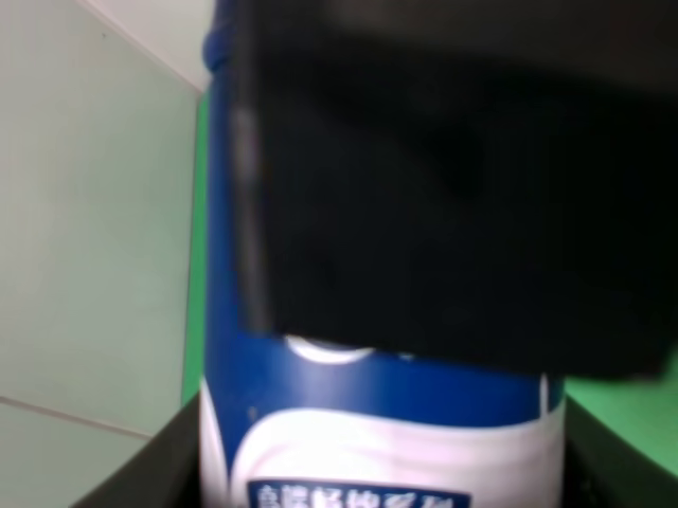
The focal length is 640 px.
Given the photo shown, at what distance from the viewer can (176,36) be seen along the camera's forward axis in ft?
2.024

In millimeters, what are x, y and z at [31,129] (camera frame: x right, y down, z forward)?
(-235, -93, 503)

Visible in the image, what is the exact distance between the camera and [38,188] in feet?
1.618

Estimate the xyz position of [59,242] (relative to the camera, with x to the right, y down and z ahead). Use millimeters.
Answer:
(-210, -6, 495)

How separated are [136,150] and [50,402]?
23.7 cm

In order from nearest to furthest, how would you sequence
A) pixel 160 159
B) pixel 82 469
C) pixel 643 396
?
pixel 643 396
pixel 82 469
pixel 160 159

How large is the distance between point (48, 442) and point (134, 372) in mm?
85

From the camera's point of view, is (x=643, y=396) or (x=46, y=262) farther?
(x=46, y=262)

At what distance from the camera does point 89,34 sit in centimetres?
58.0

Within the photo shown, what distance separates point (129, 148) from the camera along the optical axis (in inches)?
22.82

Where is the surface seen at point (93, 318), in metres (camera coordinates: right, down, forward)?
(-0.186, 0.052, 0.499)

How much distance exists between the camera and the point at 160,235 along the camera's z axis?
57.4cm

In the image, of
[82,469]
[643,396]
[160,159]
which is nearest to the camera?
[643,396]

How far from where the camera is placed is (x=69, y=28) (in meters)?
0.564

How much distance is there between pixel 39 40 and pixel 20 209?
0.503ft

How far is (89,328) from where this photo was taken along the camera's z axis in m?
0.494

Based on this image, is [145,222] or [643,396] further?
[145,222]

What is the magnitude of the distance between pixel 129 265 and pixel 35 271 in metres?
0.082

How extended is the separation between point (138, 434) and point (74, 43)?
335mm

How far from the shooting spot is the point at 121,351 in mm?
508

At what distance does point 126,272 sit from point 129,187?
7.9 centimetres

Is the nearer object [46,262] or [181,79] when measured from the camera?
[46,262]

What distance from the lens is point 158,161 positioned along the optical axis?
60.1 centimetres
